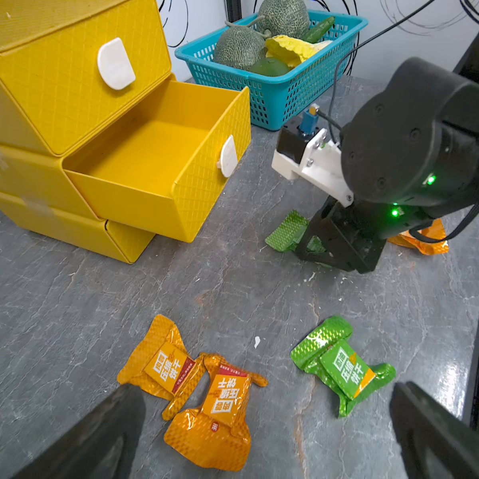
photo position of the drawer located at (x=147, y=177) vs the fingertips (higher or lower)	higher
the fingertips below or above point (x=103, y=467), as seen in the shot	above
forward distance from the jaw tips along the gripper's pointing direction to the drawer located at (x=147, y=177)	259 mm
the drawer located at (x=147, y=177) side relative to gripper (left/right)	left
